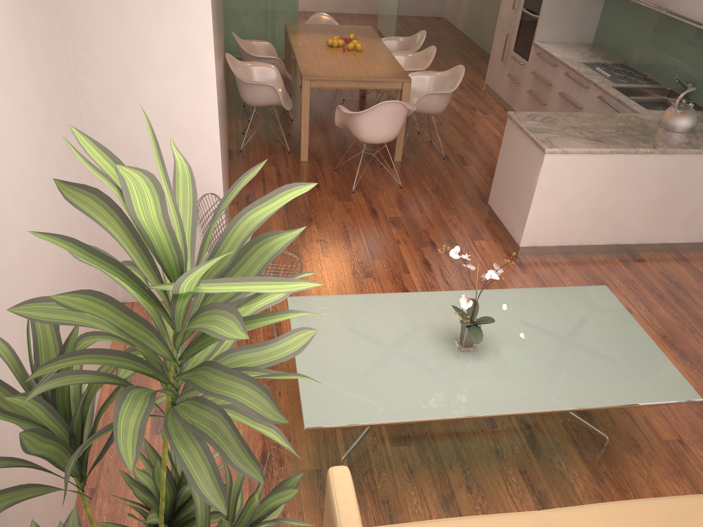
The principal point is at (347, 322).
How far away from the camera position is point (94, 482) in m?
2.90

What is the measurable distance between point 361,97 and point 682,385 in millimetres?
5901

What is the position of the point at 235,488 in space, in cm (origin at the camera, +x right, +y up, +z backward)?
(-27, -40, -145)

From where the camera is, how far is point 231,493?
1.57 metres

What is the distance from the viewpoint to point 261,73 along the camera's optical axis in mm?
6107

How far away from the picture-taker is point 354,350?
2.93 meters

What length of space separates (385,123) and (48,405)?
4.34 m

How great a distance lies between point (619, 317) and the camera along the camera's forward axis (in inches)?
130

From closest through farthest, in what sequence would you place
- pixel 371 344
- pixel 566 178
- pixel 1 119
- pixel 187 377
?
1. pixel 187 377
2. pixel 1 119
3. pixel 371 344
4. pixel 566 178

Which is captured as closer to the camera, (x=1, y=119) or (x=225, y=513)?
(x=225, y=513)

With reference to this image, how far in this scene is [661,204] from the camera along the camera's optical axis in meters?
4.73

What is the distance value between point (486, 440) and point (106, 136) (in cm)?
266

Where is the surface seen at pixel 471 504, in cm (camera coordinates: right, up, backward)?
(61, -88, -295)

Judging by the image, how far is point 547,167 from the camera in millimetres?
4367

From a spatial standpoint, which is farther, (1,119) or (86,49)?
(86,49)

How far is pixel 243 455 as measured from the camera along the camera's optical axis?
1192 millimetres

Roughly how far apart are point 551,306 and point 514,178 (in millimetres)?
1821

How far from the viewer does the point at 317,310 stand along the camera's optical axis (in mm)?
3160

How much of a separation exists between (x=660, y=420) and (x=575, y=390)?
40.8 inches

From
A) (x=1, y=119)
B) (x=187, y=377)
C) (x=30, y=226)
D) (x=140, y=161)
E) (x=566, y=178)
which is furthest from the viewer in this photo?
(x=566, y=178)

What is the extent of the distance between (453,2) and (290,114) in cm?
616

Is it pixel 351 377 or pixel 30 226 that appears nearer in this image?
pixel 30 226

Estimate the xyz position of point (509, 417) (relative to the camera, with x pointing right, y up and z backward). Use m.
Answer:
(0.91, -0.54, -3.42)
